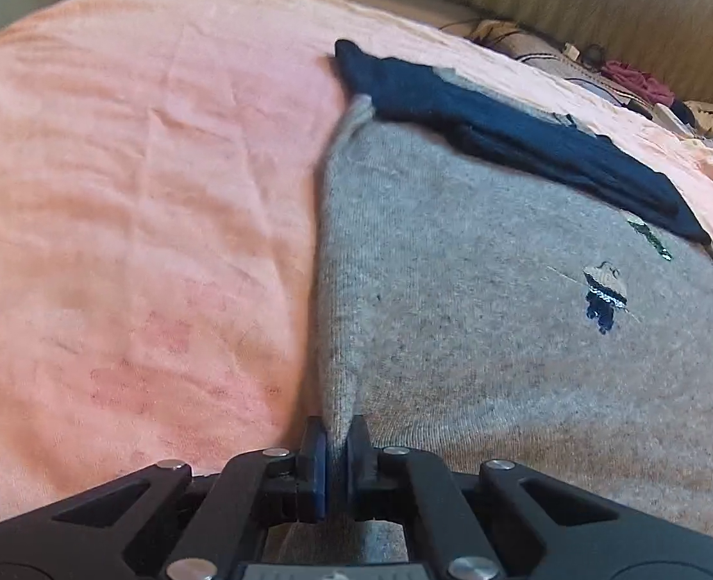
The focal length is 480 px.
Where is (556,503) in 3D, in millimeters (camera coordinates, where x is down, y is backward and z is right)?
(40, -80, 39)

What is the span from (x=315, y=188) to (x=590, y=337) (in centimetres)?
17.0

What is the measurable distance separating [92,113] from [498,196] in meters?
0.273

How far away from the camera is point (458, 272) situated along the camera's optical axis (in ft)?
0.788

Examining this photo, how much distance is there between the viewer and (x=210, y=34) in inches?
15.96

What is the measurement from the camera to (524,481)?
8.7cm

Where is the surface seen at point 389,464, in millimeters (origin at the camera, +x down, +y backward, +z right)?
(40, -105, 8)

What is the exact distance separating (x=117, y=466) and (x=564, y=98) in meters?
0.734

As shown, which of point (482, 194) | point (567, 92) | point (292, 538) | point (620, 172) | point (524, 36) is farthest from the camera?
point (524, 36)

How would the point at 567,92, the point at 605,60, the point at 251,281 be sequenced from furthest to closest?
the point at 605,60 → the point at 567,92 → the point at 251,281

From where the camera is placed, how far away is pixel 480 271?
247mm

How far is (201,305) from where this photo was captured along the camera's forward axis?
0.179m

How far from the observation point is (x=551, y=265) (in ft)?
0.896

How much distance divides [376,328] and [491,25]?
140.2cm

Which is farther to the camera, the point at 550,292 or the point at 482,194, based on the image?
the point at 482,194

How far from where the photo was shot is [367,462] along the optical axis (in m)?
0.109

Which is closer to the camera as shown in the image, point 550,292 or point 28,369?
point 28,369

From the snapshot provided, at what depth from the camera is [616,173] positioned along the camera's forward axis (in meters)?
0.420

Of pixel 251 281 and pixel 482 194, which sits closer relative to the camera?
pixel 251 281

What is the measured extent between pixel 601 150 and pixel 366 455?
46.5 cm

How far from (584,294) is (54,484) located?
0.277 m

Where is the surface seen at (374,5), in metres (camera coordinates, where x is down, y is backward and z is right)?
(-0.877, -1.295, 0.064)

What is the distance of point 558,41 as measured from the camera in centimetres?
131.0
